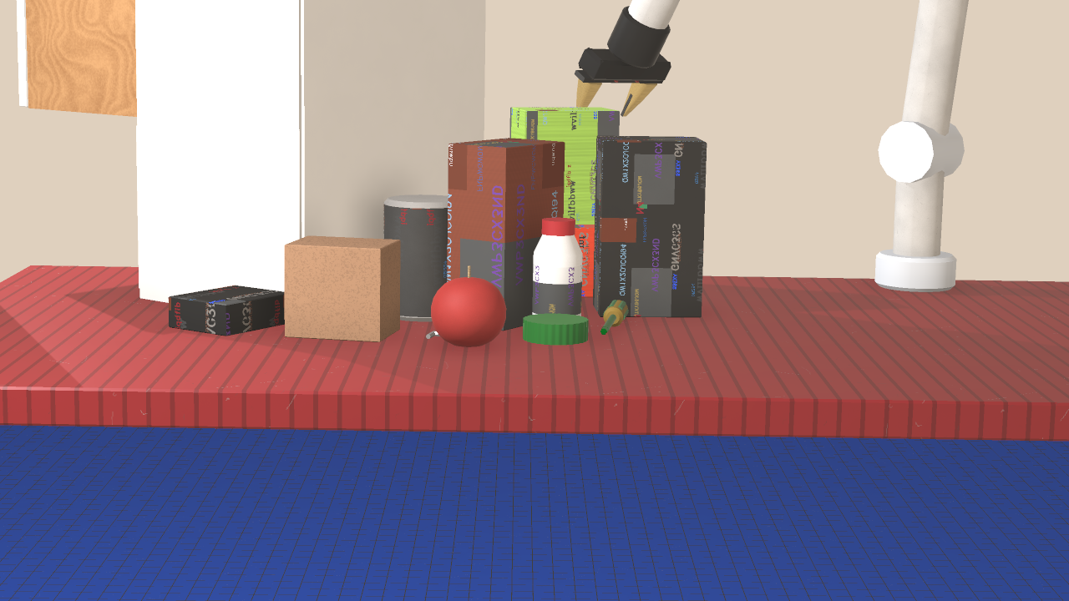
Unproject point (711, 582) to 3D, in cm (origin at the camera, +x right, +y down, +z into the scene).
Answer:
(34.5, 55.0, 371.0)

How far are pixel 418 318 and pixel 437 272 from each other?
0.149 ft

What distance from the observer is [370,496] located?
429.3 cm

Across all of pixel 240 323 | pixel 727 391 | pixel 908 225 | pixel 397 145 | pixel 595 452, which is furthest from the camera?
pixel 595 452

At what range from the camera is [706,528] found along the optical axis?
4.078m

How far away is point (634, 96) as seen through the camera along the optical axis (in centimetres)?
224.7

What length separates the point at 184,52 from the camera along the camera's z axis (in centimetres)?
176.9

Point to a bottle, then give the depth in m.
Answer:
(557, 269), 1.691 m

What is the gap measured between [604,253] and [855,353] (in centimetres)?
27.2

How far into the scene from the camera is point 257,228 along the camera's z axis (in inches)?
68.38

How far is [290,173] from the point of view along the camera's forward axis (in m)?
1.703

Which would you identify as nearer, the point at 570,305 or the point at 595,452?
the point at 570,305

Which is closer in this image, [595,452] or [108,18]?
[108,18]

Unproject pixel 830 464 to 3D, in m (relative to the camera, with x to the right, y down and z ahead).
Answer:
(0.725, 0.402, 4.655)

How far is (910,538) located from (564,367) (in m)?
2.643

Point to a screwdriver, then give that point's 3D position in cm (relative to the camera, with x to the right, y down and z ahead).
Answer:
(614, 315), at (7.2, 1.3, 172.3)

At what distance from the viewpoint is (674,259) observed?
1780mm

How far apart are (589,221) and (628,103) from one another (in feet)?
1.114

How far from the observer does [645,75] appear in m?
2.215
